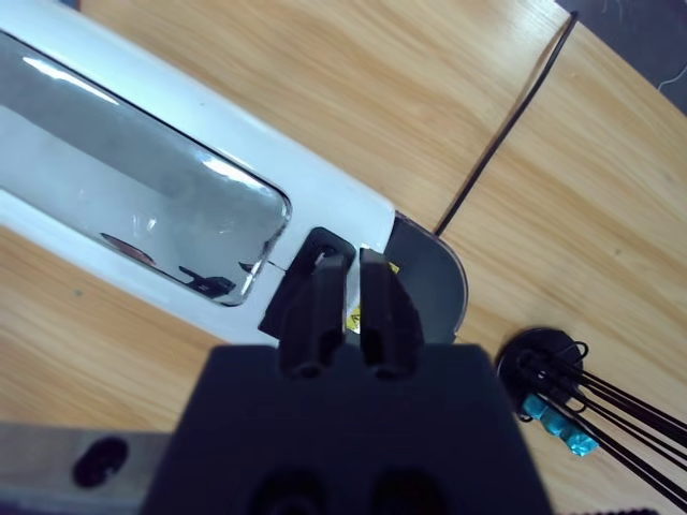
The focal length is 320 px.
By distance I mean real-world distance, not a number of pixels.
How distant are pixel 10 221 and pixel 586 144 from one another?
0.48m

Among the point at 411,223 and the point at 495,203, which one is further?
the point at 495,203

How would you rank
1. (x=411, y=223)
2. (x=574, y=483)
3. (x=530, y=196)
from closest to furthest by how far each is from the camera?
(x=411, y=223), (x=530, y=196), (x=574, y=483)

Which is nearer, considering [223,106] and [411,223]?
[223,106]

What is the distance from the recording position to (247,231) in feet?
0.39

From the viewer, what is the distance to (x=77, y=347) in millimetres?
328

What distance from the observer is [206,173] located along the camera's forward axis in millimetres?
117

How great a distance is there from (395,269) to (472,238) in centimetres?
21.1

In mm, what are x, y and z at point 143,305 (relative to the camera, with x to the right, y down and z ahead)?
(-217, 34, 330)

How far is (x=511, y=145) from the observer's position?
0.35 metres

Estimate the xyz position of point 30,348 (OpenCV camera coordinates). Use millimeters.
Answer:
(-335, 79, 323)

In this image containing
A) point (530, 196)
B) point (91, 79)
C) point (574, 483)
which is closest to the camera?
point (91, 79)

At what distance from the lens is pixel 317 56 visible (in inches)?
12.42

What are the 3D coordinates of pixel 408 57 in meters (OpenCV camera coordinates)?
(0.058, -0.220, 0.324)

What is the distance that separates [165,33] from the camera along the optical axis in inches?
11.76

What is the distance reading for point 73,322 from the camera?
0.33 meters

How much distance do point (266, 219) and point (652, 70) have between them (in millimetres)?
1686

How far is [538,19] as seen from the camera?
1.089 ft

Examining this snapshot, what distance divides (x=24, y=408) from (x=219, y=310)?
38.5 centimetres

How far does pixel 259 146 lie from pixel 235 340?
0.08 m

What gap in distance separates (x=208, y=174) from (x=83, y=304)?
0.31 m

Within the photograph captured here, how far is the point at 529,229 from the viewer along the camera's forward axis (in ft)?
1.19

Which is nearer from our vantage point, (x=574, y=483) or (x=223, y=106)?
(x=223, y=106)
